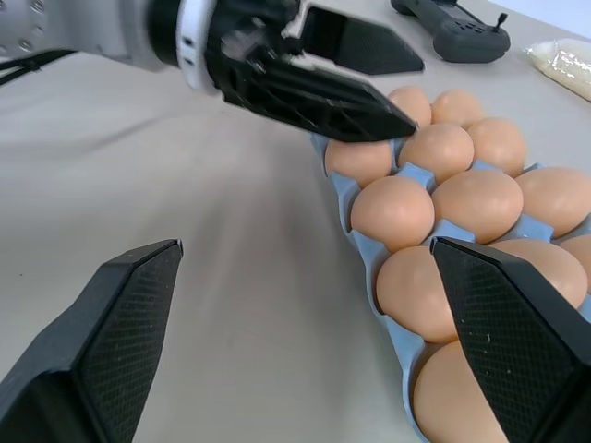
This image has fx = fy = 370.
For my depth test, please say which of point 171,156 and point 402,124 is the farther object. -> point 171,156
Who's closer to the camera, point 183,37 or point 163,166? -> point 183,37
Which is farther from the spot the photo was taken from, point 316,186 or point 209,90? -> point 316,186
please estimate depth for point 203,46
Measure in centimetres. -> 16
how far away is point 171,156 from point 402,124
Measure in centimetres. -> 16
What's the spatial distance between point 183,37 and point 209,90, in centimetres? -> 3
